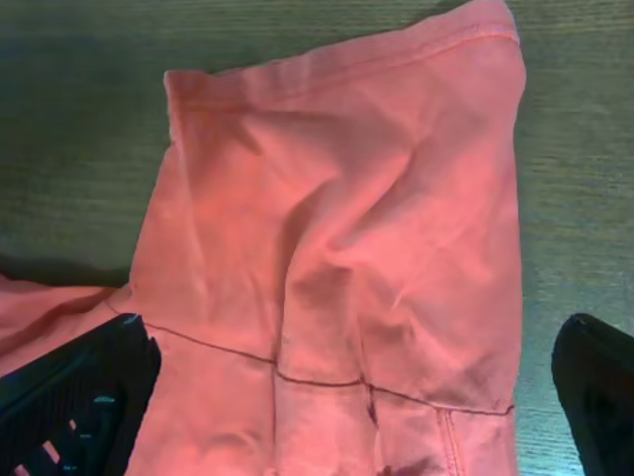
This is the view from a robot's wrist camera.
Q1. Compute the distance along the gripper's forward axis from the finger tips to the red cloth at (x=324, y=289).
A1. Approximately 0.104 m.

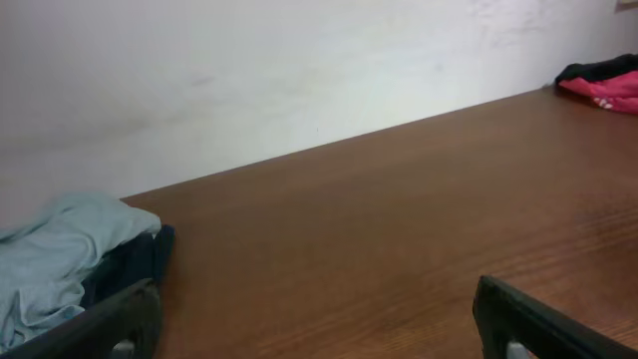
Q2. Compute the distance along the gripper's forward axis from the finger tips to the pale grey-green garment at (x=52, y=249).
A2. Approximately 0.181 m.

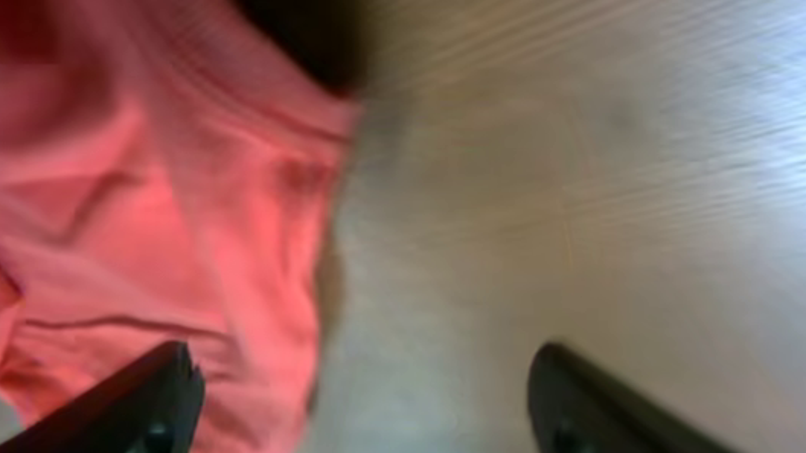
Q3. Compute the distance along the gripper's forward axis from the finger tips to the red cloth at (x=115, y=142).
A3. Approximately 0.063 m.

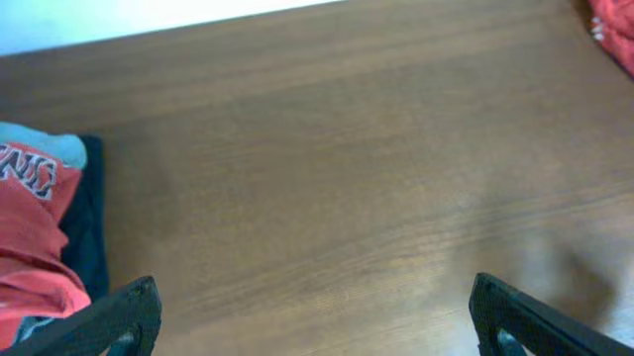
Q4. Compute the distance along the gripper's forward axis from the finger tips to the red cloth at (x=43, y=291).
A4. Approximately 0.121 m.

